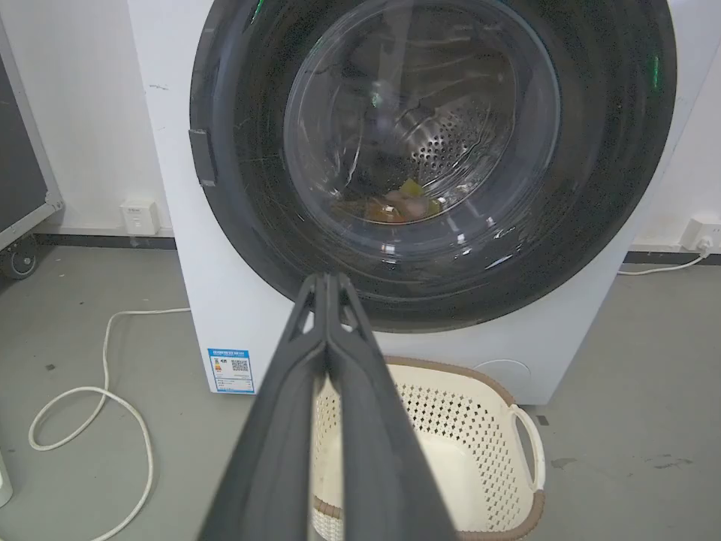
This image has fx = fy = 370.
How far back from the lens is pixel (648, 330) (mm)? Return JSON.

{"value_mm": 918}

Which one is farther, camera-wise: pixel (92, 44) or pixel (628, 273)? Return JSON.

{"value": "pixel (628, 273)"}

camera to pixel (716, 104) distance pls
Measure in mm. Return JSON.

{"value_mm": 926}

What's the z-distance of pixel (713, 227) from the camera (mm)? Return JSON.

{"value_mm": 1082}

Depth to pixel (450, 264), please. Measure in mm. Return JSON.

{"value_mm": 491}

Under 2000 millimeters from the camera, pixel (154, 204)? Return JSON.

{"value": true}

